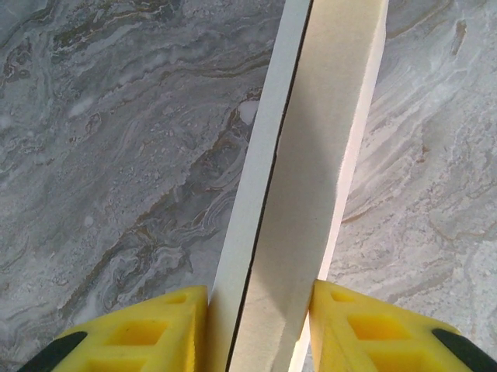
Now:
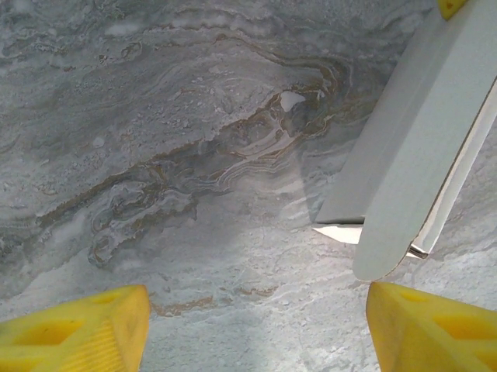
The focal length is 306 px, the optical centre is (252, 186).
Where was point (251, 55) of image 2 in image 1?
[198, 80]
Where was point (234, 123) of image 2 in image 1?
[200, 157]
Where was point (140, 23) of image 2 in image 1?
[94, 94]
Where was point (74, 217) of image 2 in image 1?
[87, 301]
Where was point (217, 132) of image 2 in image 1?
[188, 173]
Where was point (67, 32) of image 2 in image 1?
[41, 129]
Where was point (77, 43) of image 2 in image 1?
[50, 136]
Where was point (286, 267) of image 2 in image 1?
hidden
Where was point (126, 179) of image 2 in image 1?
[120, 249]
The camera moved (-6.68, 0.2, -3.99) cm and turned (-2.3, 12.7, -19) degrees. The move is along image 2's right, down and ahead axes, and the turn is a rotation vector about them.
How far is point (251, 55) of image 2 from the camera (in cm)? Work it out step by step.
In image 1: (198, 80)
Lens distortion: small
Without the rotation = (198, 80) rotated by (2.3, -12.7, 19) degrees = (167, 36)
Parallax in x = 167 − 251 = -84 px
Pixels from centre = 167 − 252 = -85 px
Depth = (focal length × move right − pixels from centre × move ahead) / parallax = (306 × (-6.68) − (-85) × (-3.99)) / (-84) = (-2044.08 − 339.15) / (-84) = -2383.23 / (-84) = 28.4 cm
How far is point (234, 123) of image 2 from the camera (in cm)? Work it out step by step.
In image 1: (200, 157)
Lens distortion: small
Without the rotation = (200, 157) rotated by (2.3, -12.7, 19) degrees = (143, 114)
Parallax in x = 143 − 234 = -91 px
Pixels from centre = 143 − 252 = -109 px
Depth = (focal length × move right − pixels from centre × move ahead) / parallax = (306 × (-6.68) − (-109) × (-3.99)) / (-91) = (-2044.08 − 434.91) / (-91) = -2478.99 / (-91) = 27.2 cm
